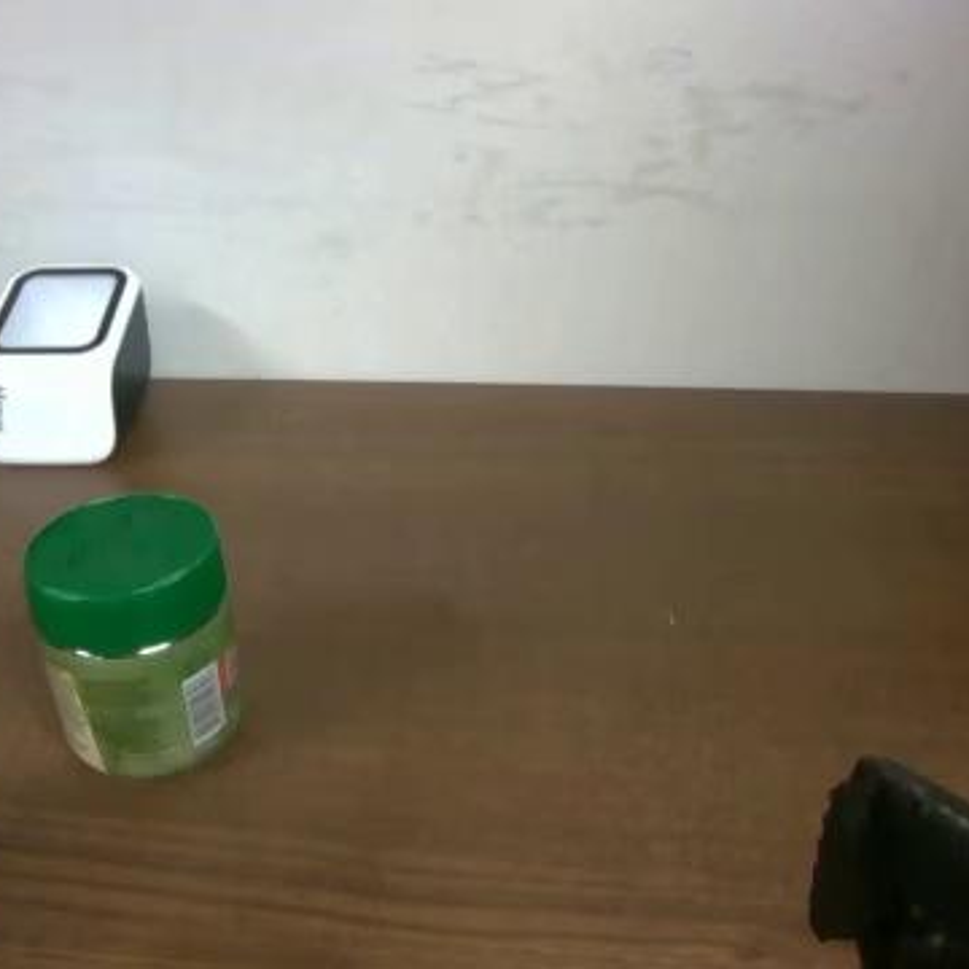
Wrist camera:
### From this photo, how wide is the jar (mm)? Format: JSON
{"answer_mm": 63}

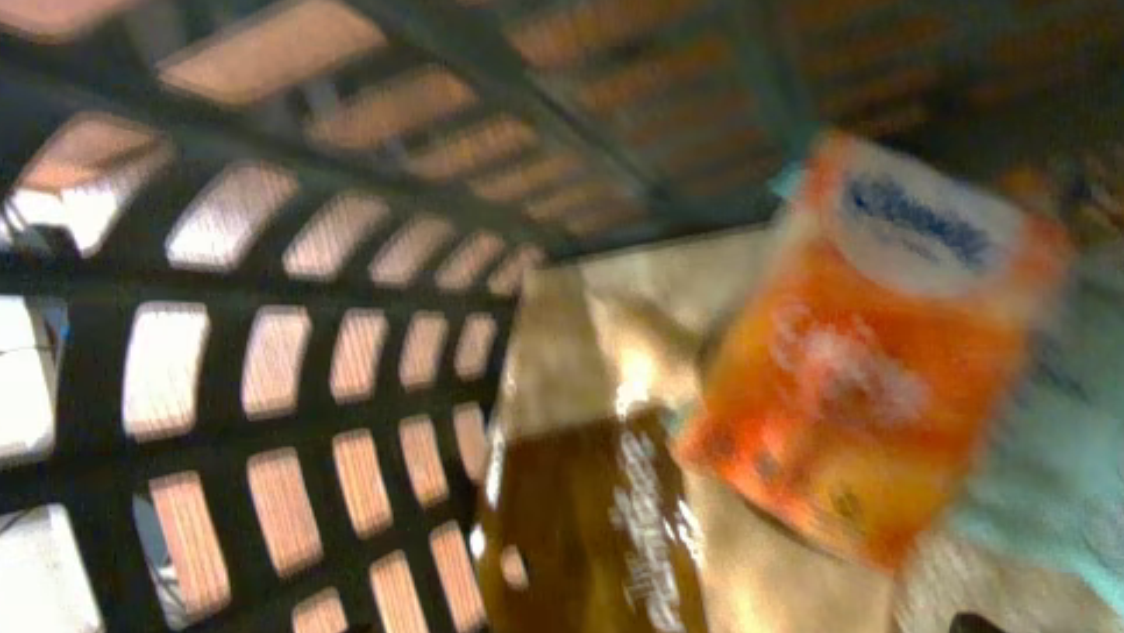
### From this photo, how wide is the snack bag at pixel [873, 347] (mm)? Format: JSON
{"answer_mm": 50}

